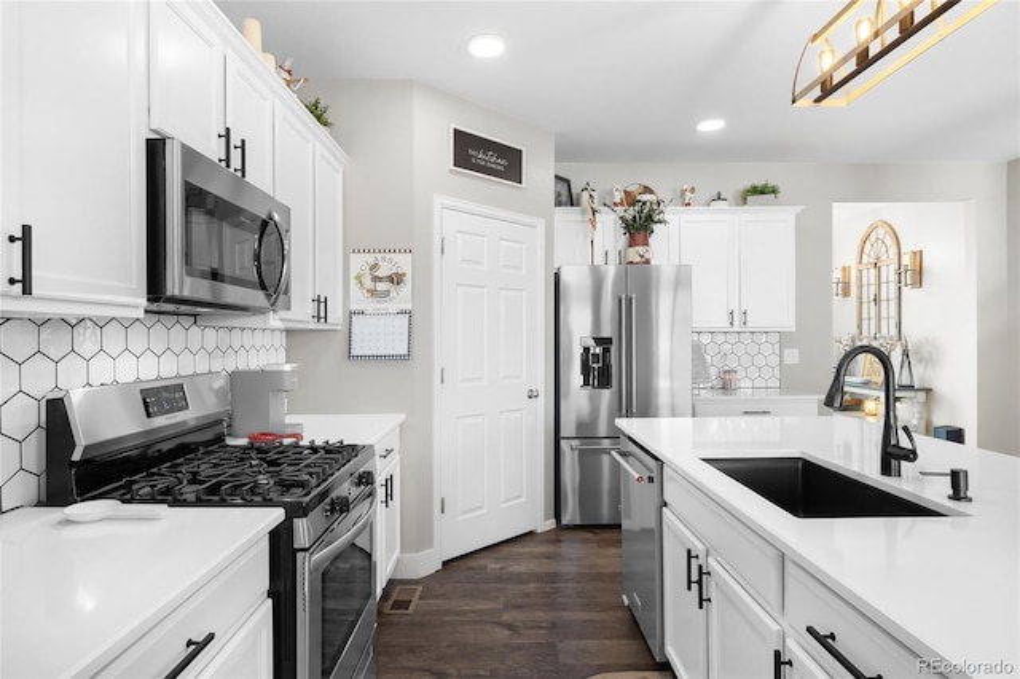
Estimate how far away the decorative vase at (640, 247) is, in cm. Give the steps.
Edge pixels: (639, 231), (639, 264)
True size ≈ 24.0 cm
Size in the image = 264 − 231 = 33 px
Focal length ≈ 610 px
Distance from the camera = focal length × true size ÷ size in the image = 610 × 24.0 ÷ 33 = 443.6 cm
